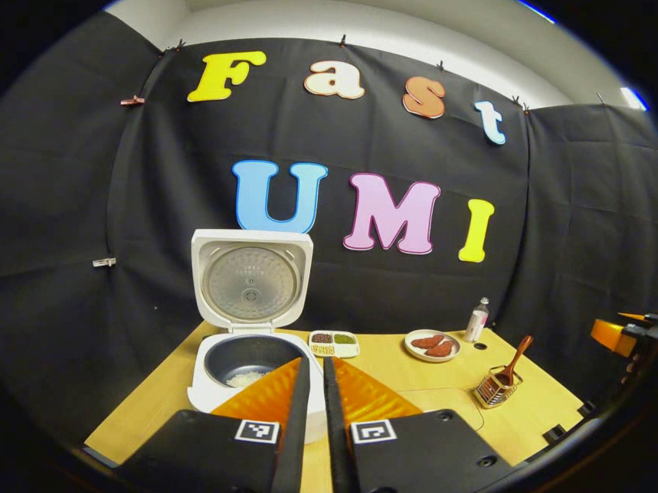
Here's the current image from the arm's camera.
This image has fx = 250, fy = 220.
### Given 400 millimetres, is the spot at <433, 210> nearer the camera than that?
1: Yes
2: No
2: No

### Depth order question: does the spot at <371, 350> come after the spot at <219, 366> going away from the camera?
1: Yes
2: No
1: Yes

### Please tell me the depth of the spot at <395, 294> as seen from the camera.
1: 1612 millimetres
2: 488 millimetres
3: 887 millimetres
3: 887 millimetres

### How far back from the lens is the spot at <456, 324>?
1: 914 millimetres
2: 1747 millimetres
1: 914 millimetres

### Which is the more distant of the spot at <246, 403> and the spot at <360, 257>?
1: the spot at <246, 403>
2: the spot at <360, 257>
2: the spot at <360, 257>

